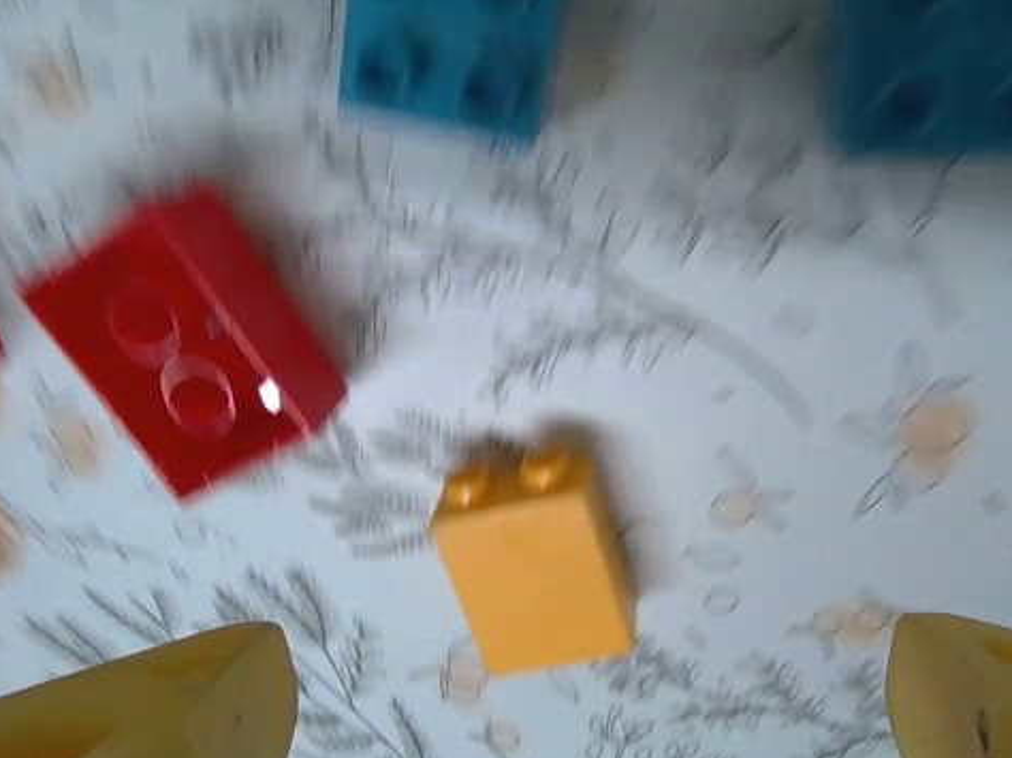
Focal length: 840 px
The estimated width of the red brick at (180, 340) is 3.7 cm.
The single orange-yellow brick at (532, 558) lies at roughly 16.0 cm from the camera.
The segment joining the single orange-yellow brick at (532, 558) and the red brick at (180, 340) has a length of 7.5 cm.
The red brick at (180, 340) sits 14.3 cm from the camera.
